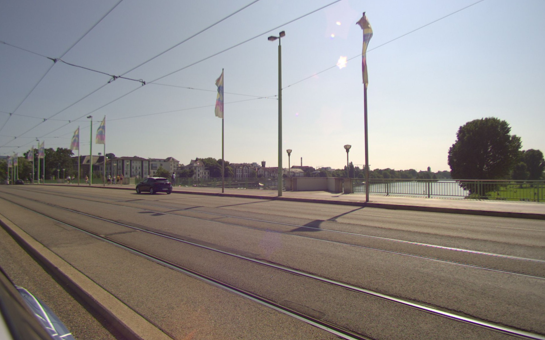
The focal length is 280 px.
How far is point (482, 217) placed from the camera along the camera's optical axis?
35.0 feet

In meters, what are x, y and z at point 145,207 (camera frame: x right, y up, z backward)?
(-5.59, -1.61, -12.39)

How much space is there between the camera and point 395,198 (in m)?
16.7

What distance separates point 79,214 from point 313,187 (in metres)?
17.1

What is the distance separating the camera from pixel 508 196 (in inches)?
590

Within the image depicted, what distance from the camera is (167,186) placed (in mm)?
23312

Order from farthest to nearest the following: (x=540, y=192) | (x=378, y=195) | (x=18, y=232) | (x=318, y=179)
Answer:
(x=318, y=179), (x=378, y=195), (x=540, y=192), (x=18, y=232)

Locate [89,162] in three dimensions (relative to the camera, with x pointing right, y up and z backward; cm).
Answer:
(-2858, 108, -4409)

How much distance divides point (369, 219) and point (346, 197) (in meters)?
7.92

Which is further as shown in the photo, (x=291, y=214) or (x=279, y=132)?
(x=279, y=132)

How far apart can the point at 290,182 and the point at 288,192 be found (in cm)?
211

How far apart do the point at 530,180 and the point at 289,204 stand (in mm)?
12107

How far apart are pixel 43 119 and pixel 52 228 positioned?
1595 cm

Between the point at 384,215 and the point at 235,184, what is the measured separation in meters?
19.8

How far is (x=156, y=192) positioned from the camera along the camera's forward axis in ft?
76.0

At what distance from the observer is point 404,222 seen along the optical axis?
8.95m

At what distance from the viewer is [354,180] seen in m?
20.6

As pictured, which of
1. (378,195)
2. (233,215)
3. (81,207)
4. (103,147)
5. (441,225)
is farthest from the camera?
(103,147)

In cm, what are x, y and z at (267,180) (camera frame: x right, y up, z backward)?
(-46, -99, -2597)

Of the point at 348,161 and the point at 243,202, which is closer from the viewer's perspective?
the point at 243,202

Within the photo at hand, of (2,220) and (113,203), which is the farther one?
(113,203)

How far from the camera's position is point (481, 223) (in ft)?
29.3

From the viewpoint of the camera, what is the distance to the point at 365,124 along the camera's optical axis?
15.2m
